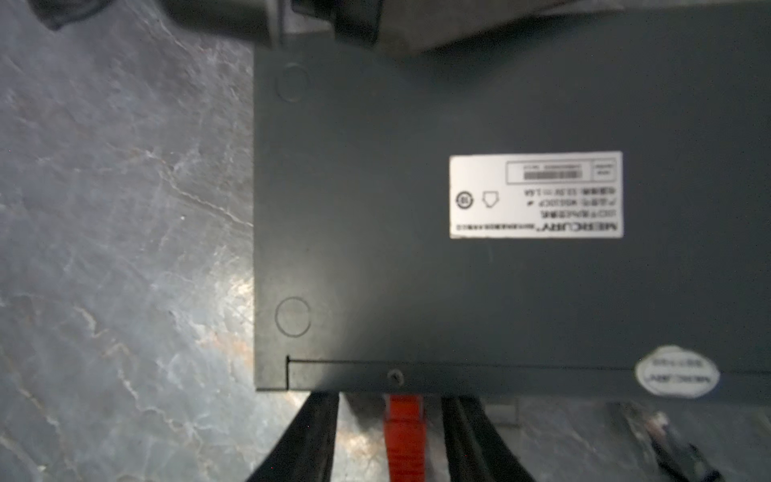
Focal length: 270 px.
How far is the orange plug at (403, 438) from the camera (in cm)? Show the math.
Real span ≈ 1.3 cm
Edge pixels: (384, 438), (425, 438)
Span in the image = 425 - 384 = 41 px
Distance from the camera = focal length · real span / span in the image = 270 · 1.3 / 41 = 8.6 cm
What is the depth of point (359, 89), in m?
0.084
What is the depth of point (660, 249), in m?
0.075
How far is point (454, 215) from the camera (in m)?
0.080
